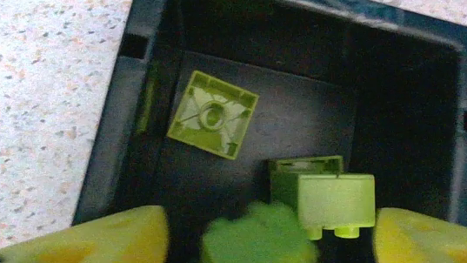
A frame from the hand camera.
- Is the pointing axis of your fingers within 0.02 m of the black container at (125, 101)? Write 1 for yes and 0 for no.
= 0
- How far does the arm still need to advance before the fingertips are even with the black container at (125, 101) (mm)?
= 15
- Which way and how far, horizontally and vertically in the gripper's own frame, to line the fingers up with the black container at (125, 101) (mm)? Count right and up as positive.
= (-40, 30)
